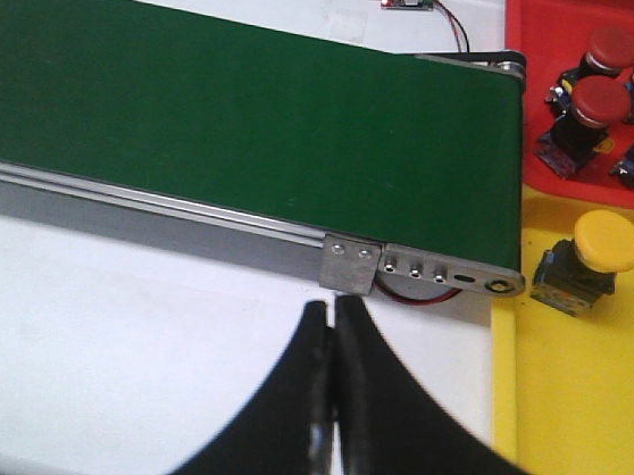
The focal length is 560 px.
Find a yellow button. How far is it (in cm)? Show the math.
Position in the image: (608, 241)
Edges: (608, 210), (608, 272)
Size in the image = 272 - 210 = 62 px
Actual size ≈ 3.6 cm
Distance from the camera = focal length × actual size / size in the image = 560 × 3.6 / 62 = 32.5 cm
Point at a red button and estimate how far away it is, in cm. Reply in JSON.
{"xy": [612, 48], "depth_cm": 39.3}
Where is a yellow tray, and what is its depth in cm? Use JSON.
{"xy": [595, 386], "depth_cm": 34.3}
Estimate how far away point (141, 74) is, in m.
0.362
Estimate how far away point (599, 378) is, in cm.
34.6
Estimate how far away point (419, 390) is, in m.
0.078
